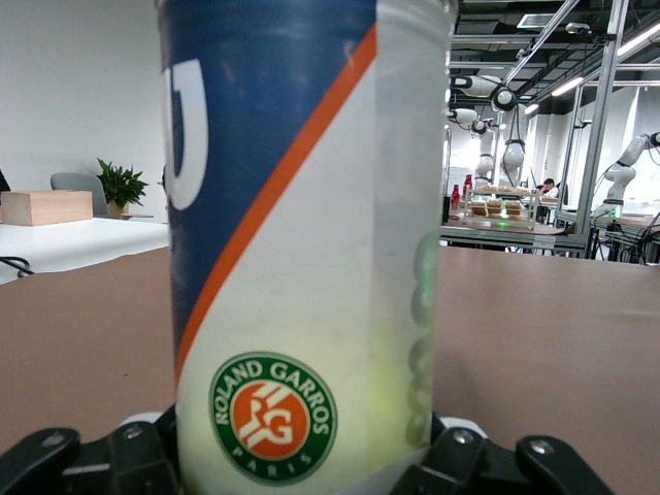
How far apart are the fingertips and the ball can at column 300, row 237?
(A) 19.2 cm
(B) 10.5 cm
(C) 35.2 cm
Answer:
B
